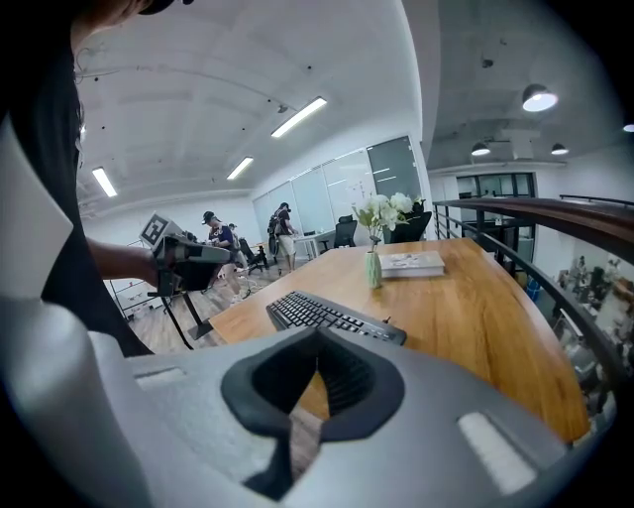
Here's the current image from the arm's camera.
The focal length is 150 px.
<question>Tell me how far into the scene the keyboard at <332, 318> sits, measured from the camera. Report lengths in feet. A rough figure will do. Don't use digits.</question>
<answer>one foot</answer>
<question>What's the range from the camera to point <305, 253> in feet? A rough figure will do. Don't use digits.</question>
<answer>fourteen feet</answer>
<question>Checking: how far is point <324, 218> from my camera right now in feet? A rough figure will do. Don't use digits.</question>
<answer>twelve feet</answer>
<question>From the camera, how far is point <260, 275> in feet? A rough figure will do. Don't use digits.</question>
<answer>thirteen feet</answer>
